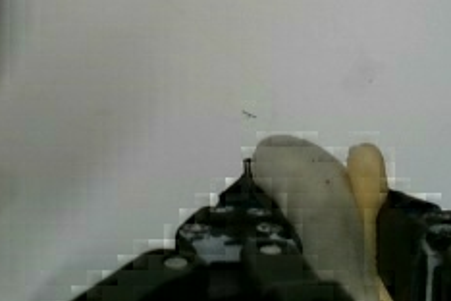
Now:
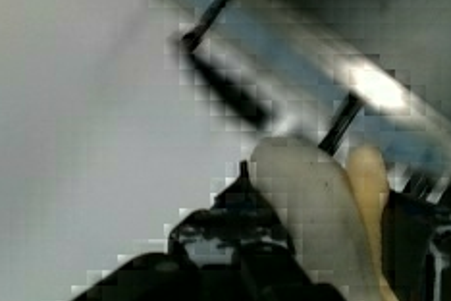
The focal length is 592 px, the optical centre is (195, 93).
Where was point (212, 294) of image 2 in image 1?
on the gripper
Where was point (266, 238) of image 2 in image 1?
on the gripper
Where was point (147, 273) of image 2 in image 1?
on the gripper
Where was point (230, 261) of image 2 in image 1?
on the gripper
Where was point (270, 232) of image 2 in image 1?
on the gripper
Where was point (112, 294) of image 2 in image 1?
on the gripper
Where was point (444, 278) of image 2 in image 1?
on the gripper
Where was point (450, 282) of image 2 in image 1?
on the gripper
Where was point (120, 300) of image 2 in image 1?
on the gripper
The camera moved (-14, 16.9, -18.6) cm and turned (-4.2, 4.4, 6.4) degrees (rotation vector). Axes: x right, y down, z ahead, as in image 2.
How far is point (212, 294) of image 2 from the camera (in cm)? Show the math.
Match in image 1: it moves with the camera, so can't triangulate
Estimated depth ≈ 10.6 cm
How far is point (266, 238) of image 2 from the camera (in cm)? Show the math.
Match in image 1: it moves with the camera, so can't triangulate
Estimated depth ≈ 11.7 cm
